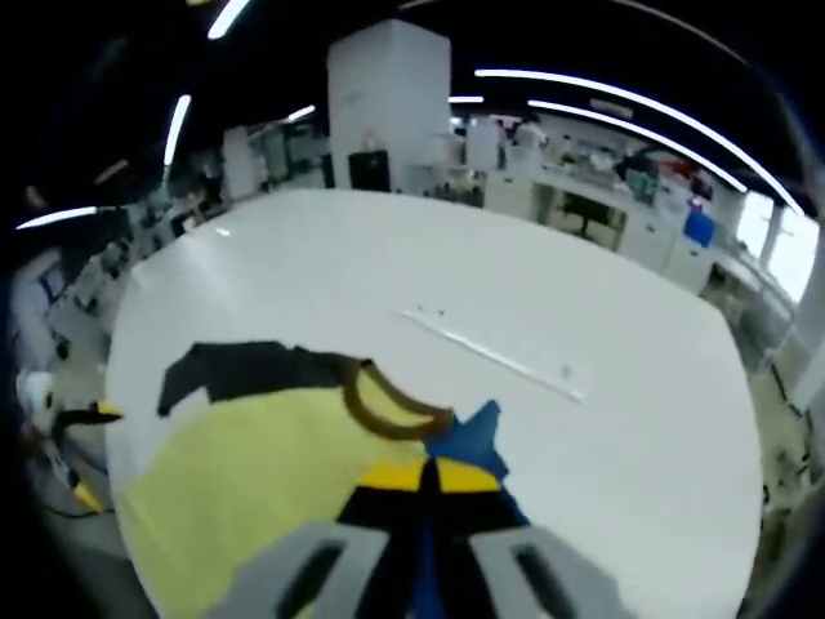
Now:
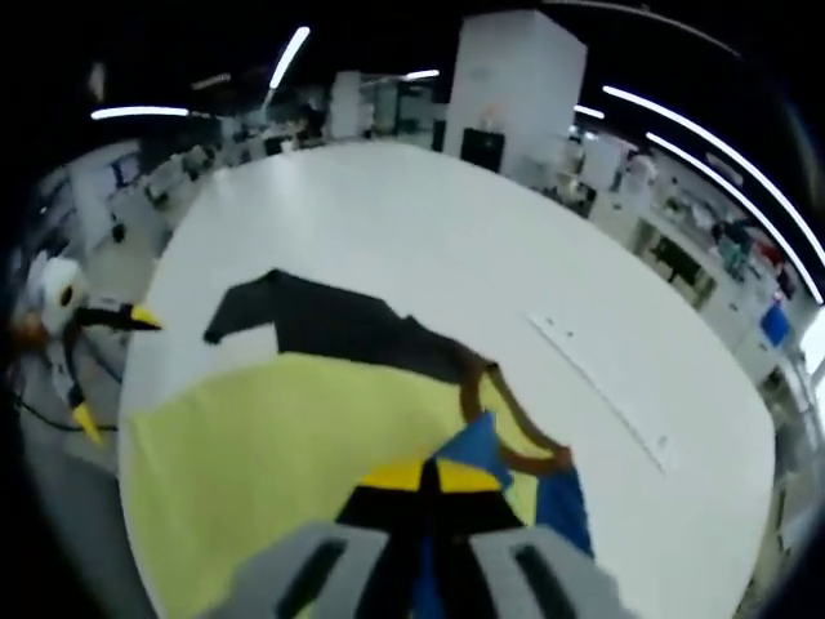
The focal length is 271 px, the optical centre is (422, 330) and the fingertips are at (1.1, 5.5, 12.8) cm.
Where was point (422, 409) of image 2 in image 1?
[316, 413]
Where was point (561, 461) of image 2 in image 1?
[443, 420]
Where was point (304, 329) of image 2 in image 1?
[225, 382]
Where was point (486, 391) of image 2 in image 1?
[364, 384]
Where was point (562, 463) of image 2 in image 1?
[445, 422]
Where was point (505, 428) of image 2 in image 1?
[386, 408]
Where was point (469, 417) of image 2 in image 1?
[353, 408]
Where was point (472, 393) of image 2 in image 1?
[352, 389]
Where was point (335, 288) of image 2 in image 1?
[242, 343]
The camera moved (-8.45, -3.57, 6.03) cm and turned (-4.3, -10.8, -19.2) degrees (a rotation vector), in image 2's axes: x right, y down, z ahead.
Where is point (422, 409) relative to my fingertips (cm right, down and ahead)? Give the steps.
Same point in image 1: (316, 413)
Lens distortion: too large to triangulate
Estimated depth ≈ 23.9 cm
Right of the camera = (x − centre x) × depth / focal length = (422 − 422) × 23.9 / 271 = 0.0 cm
Down from the camera = (y − centre y) × depth / focal length = (409 − 330) × 23.9 / 271 = 7.0 cm
From the fingertips = (right, down, depth) − fingertips = (0.0, 7.0, 23.9) − (1.1, 5.5, 12.8) = (-1.1, 1.5, 11.1) cm
Between the fingers? no
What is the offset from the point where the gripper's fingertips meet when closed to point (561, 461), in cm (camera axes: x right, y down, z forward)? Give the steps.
Same point in image 1: (443, 420)
Lens distortion: too large to triangulate
Estimated depth ≈ 20.7 cm
Right of the camera ≈ 12.9 cm
Down from the camera ≈ 12.1 cm
From the fingertips = (right, down, depth) − fingertips = (12.9, 12.1, 20.7) − (1.1, 5.5, 12.8) = (11.8, 6.6, 7.9) cm
Between the fingers? no
